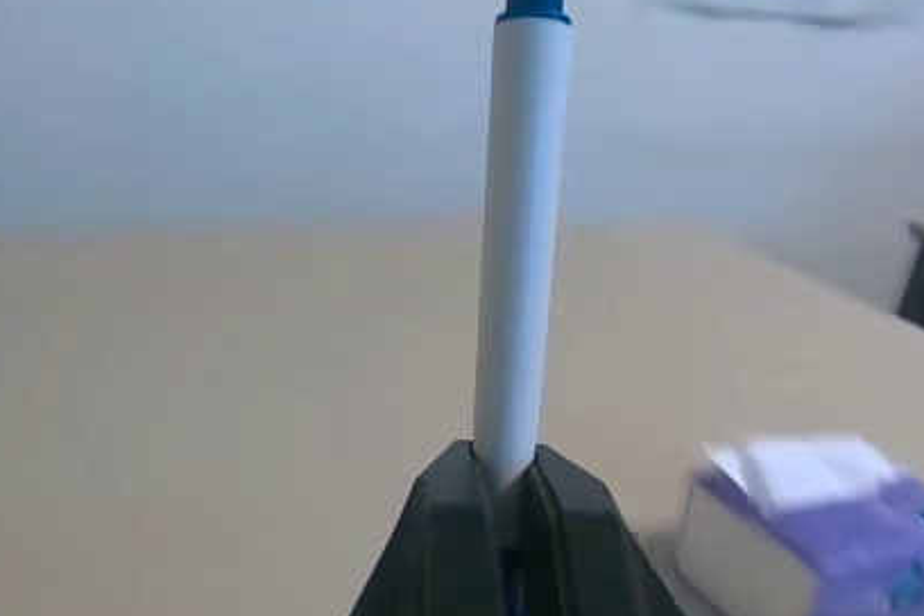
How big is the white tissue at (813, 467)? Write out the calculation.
Actual size ≈ 7.9 cm
Endpoints: (734, 480), (884, 457)
Size in the image = √((884 − 734)² + (480 − 457)²) = 152 px
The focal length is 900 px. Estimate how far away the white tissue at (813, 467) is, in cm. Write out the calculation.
Depth = focal length × actual size ÷ size in the image = 900 × 7.9 ÷ 152 = 46.8 cm
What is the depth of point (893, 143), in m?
1.34
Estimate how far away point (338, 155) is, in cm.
106.7
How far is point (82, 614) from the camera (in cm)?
42.2
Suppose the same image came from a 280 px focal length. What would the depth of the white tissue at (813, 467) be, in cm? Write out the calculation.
Depth = focal length × actual size ÷ size in the image = 280 × 7.9 ÷ 152 = 14.6 cm
